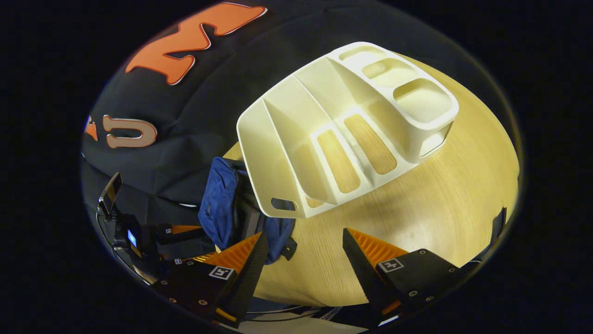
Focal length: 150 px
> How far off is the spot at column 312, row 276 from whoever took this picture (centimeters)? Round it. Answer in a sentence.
By my estimate, the spot at column 312, row 276 is 30 cm from the camera.
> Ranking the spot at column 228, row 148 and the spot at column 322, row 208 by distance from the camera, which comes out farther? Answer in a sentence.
Of the two, the spot at column 228, row 148 and the spot at column 322, row 208, the farther is the spot at column 228, row 148.
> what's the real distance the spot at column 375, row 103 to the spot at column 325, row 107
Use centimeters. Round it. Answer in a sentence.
The Euclidean distance from the spot at column 375, row 103 to the spot at column 325, row 107 measures 14 cm.
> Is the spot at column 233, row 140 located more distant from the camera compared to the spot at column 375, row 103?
Yes.
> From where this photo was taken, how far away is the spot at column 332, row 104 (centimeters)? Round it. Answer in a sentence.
From the lens, the spot at column 332, row 104 is about 30 cm away.
